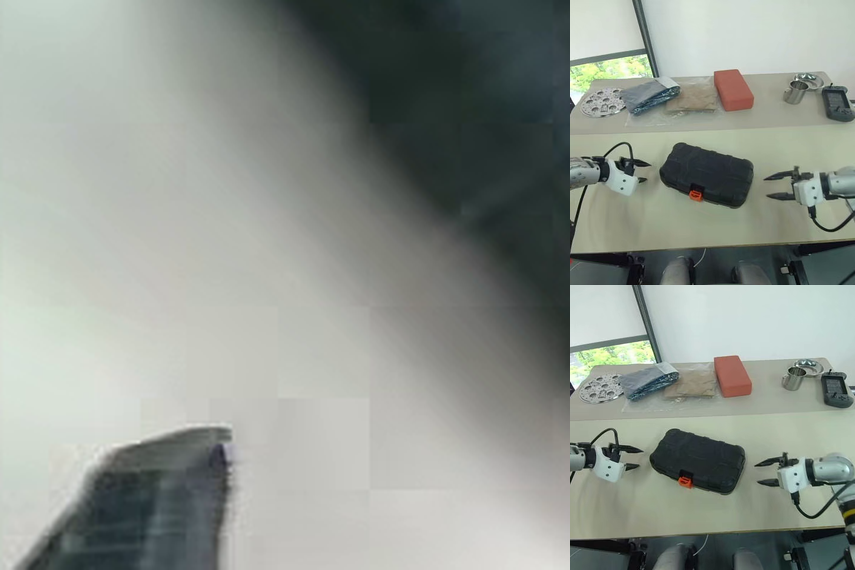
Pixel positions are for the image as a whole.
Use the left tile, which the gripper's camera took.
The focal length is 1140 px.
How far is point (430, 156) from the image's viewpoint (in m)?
0.16

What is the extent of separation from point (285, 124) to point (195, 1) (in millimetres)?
20

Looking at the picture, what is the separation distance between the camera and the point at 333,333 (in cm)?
14.6

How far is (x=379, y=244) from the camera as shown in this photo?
15.5 cm

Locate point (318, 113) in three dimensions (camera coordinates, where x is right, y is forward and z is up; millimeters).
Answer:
(5, 158, 23)

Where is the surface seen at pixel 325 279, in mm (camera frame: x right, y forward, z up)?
(5, 149, 1)

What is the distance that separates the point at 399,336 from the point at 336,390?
0.01m

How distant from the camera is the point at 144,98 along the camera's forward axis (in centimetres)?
14.6

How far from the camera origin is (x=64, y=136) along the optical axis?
13.9 cm

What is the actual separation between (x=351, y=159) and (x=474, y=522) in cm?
5.2

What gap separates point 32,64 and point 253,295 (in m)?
0.04

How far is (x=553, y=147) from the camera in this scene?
14.4cm

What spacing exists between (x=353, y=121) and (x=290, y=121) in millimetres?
10

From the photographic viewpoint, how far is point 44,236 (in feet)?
0.43

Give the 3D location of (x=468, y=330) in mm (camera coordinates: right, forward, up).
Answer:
(26, 160, -6)

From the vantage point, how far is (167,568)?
0.242 ft

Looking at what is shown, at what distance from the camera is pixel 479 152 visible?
15.1 cm

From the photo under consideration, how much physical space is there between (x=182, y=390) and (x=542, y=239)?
0.06m
